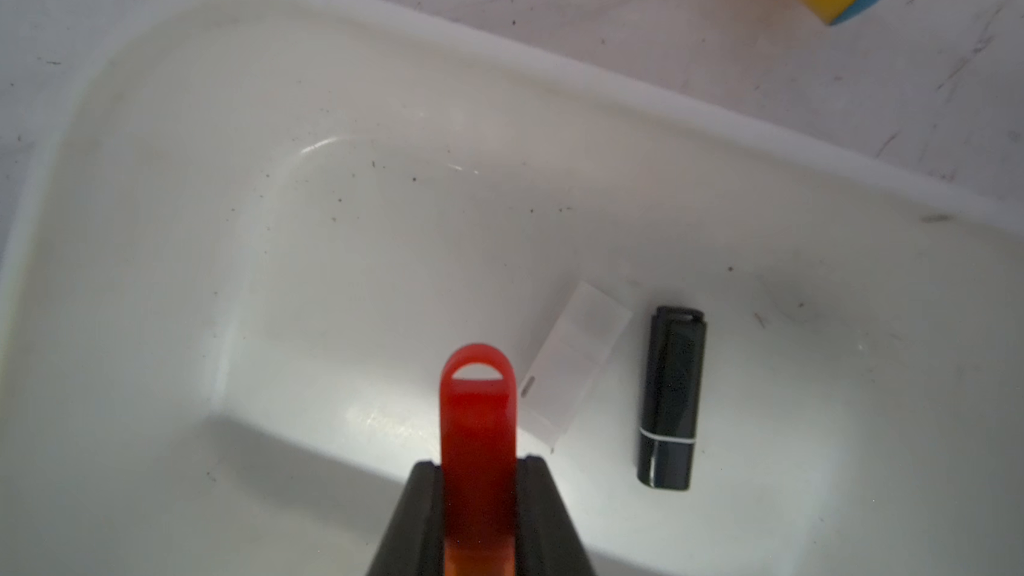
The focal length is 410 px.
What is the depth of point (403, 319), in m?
0.146
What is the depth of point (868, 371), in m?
0.142
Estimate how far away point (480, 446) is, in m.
0.085
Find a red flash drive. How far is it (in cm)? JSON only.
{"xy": [476, 402], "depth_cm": 8.6}
